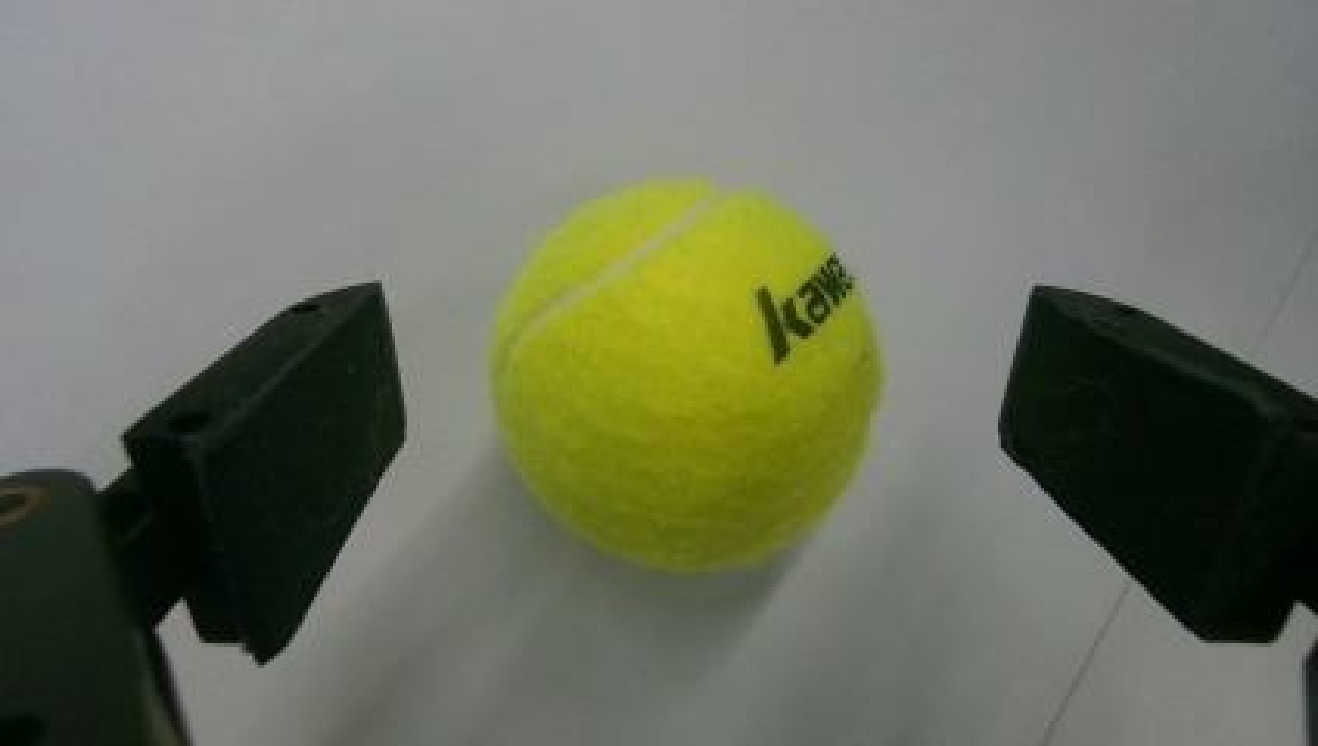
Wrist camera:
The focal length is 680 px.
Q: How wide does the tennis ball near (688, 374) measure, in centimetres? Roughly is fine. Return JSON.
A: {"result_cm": 6}
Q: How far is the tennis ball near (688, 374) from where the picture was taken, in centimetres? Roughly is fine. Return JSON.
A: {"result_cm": 9}
